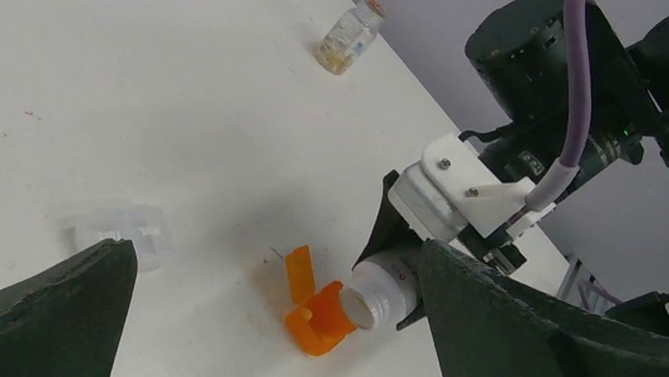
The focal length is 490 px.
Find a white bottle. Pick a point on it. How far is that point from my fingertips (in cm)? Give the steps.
Where the fingertips would meet: pixel (274, 250), depth ≈ 14.9 cm
White bottle: pixel (380, 293), depth ≈ 33.7 cm
Forward = object depth - fingertip depth = 33.7 - 14.9 = 18.8 cm
Right of the fingertips ≈ 7.3 cm
Down from the fingertips ≈ 5.2 cm
Straight-line distance = sqrt(forward^2 + right^2 + down^2) = sqrt(18.8^2 + 7.3^2 + 5.2^2) = 20.8 cm
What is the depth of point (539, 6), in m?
0.273
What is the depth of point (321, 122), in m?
0.561
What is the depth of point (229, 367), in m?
0.330
